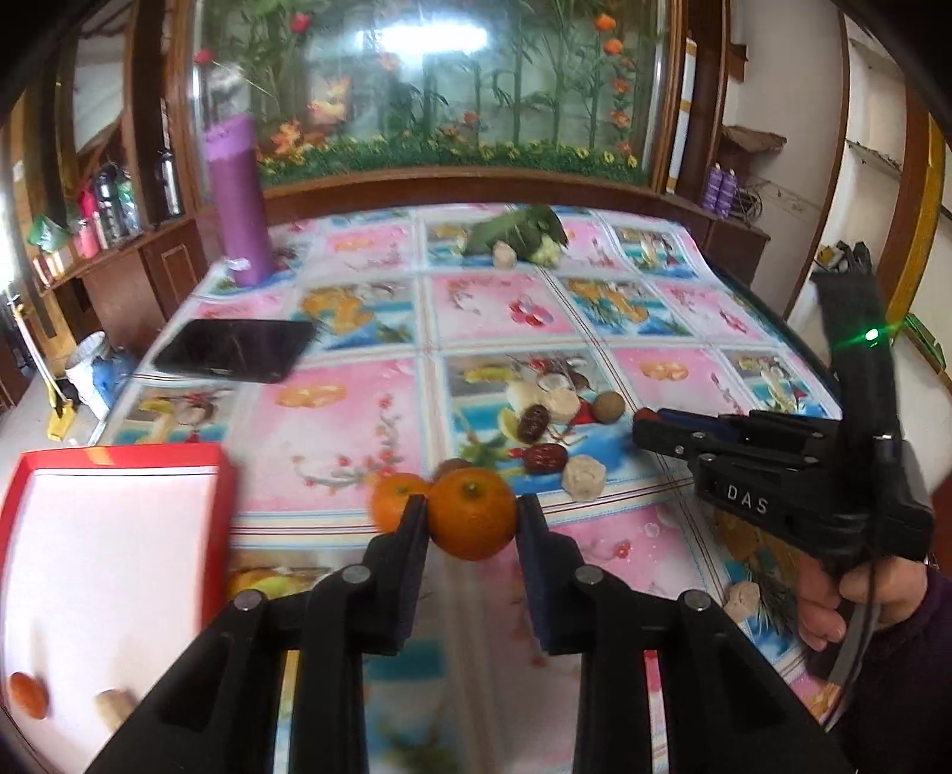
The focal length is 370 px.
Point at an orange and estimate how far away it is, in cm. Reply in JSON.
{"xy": [470, 506], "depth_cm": 11.2}
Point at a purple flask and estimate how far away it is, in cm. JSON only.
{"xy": [229, 143], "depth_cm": 25.3}
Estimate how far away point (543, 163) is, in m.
1.089
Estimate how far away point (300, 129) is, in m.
0.855
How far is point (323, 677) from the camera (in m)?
0.046
